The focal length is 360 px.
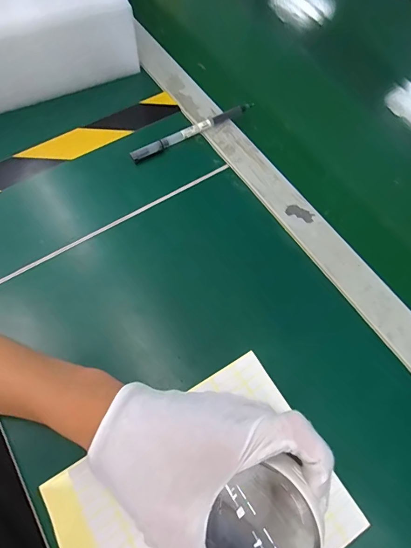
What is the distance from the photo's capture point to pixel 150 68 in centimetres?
45.3

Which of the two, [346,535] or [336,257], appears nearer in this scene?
[346,535]

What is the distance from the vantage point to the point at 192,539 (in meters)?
0.20

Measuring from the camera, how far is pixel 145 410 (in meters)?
0.23

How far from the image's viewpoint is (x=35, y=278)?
341mm

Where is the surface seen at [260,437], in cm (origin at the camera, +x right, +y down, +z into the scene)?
(3.2, 9.4, 20.7)

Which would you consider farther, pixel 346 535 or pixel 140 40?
pixel 140 40

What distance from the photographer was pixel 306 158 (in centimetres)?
49.6

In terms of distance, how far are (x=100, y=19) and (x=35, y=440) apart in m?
0.44

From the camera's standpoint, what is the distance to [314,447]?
206 millimetres

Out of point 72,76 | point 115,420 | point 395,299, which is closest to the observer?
point 115,420

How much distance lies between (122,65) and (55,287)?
32.4 cm

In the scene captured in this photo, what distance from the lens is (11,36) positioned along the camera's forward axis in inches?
15.13

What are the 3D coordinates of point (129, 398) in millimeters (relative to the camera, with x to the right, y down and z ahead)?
(-51, 83, 241)

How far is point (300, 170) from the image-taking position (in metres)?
0.50

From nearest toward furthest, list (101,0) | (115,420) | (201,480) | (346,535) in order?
1. (201,480)
2. (115,420)
3. (346,535)
4. (101,0)

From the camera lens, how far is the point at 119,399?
0.784 feet

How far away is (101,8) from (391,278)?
19.97 inches

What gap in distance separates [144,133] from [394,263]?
393 mm

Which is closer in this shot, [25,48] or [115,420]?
[115,420]

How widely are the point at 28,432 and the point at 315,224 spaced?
1.045 ft

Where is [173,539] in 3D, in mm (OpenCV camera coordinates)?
(-18, 146, 198)

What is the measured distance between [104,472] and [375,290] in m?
0.27
